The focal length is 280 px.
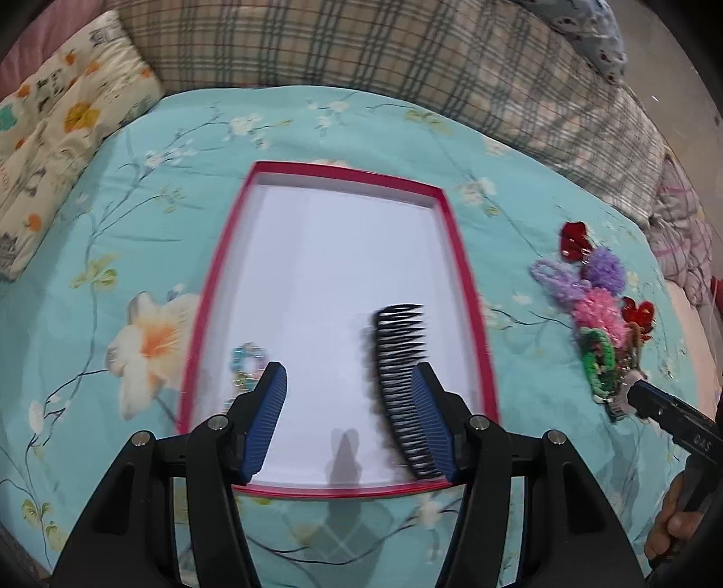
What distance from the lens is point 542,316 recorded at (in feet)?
0.877

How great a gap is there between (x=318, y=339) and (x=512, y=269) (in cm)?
25.0

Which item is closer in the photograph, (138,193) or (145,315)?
(145,315)

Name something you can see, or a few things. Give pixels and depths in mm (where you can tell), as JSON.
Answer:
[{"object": "printed cushion", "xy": [50, 127]}, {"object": "red-rimmed tray", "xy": [457, 244], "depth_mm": 257}, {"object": "pastel bead bracelet", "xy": [246, 364]}, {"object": "black comb", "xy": [400, 353], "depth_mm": 202}, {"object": "plaid quilt", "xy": [362, 50]}]

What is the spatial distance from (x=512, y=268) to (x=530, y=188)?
187 millimetres

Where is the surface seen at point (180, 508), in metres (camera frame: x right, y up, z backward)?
(-0.107, -0.136, -0.115)

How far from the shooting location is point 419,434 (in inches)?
6.72

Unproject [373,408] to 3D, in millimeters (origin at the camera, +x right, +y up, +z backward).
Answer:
(18, -79, -187)

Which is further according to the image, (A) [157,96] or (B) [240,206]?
(A) [157,96]

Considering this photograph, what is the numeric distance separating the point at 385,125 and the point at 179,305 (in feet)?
1.129

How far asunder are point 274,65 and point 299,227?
0.321 m

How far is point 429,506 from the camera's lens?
5.74 inches

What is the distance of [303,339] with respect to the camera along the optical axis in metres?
0.205

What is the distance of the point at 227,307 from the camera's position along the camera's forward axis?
0.668ft

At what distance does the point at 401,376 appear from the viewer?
0.195m

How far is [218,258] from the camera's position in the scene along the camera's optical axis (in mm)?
200

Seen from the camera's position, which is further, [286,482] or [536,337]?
[536,337]

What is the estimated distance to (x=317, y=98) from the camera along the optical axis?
34.3cm
